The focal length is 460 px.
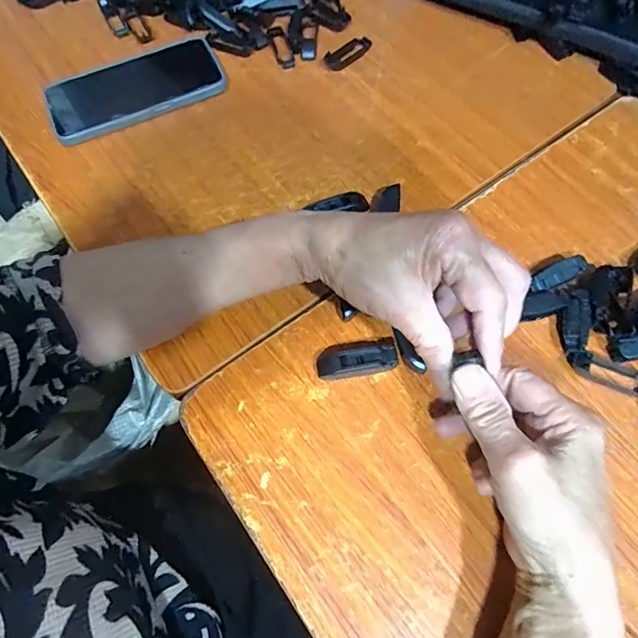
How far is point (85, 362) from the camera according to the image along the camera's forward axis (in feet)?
0.99

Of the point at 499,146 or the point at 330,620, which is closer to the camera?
the point at 330,620

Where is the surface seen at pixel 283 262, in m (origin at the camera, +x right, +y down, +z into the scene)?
(-0.022, -0.035, 0.283)

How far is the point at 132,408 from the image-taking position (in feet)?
1.51

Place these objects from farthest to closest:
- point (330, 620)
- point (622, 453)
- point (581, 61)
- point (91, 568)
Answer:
point (581, 61) > point (622, 453) > point (330, 620) > point (91, 568)

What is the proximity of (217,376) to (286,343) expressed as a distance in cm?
5.5

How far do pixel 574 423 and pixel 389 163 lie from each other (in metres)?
0.27

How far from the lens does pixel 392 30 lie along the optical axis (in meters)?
0.49

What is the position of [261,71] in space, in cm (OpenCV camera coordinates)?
(-5.8, -25.0, 46.1)

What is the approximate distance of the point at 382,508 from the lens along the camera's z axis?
0.967ft

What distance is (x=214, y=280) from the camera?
29.2 centimetres

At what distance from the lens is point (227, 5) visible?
474mm

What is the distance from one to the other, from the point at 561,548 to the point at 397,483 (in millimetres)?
106

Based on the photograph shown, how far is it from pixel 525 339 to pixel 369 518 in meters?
0.17

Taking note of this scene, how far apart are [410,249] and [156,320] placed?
171mm

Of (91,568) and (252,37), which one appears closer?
(91,568)

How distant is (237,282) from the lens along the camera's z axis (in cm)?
29.3

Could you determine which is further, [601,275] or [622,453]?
[601,275]

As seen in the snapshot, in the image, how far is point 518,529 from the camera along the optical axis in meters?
0.23

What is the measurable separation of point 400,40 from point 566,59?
0.549 feet

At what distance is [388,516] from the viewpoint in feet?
0.96

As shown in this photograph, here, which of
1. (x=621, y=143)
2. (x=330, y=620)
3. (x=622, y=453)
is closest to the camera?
(x=330, y=620)

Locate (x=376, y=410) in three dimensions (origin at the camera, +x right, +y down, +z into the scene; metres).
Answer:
(0.040, 0.064, 0.319)
